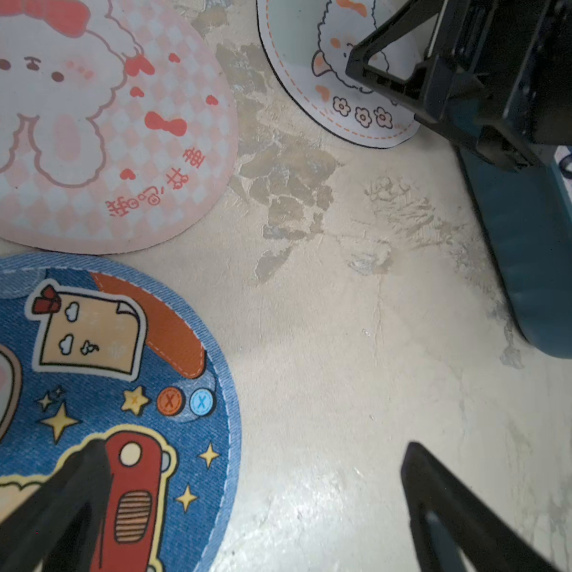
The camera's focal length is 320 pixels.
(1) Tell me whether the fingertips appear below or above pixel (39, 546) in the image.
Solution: In the image, the fingertips are above pixel (39, 546).
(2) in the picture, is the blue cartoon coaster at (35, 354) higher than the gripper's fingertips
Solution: Yes.
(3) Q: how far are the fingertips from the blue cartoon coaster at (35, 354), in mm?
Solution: The gap between the jaw tips and the blue cartoon coaster at (35, 354) is about 118mm.
